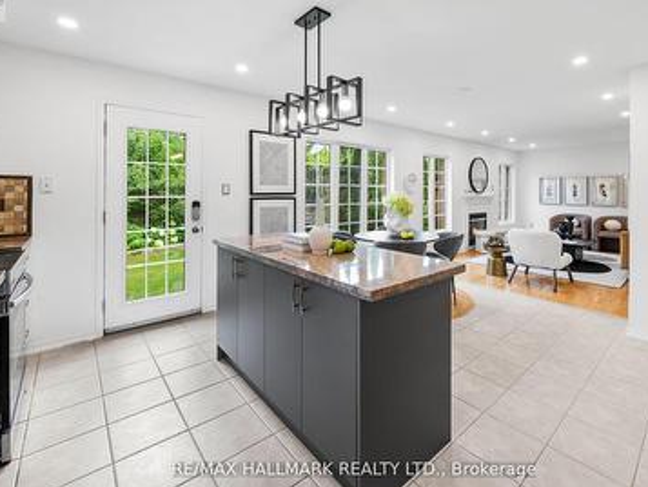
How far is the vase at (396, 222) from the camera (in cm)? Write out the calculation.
Endpoints: (383, 222), (410, 222)
Physical size ~ 31.9 cm
Apparent size = 410 - 383 = 27 px
Focal length ~ 340 px
Depth = focal length * physical size / apparent size = 340 * 31.9 / 27 = 401.7 cm
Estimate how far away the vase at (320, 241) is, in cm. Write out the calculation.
Endpoints: (320, 225), (320, 254)
Physical size ~ 19.6 cm
Apparent size = 254 - 225 = 29 px
Depth = focal length * physical size / apparent size = 340 * 19.6 / 29 = 229.8 cm
